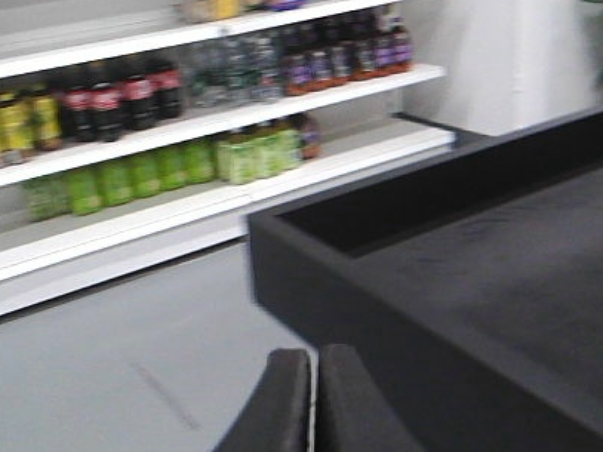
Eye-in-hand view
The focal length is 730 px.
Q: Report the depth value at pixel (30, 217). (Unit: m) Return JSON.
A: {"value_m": 2.45}
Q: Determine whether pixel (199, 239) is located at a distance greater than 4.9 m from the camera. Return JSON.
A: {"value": false}
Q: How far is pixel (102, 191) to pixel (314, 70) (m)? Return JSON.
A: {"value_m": 0.84}
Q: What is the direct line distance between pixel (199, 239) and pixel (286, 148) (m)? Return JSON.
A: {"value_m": 0.45}
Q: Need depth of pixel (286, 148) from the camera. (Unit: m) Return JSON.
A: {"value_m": 2.56}
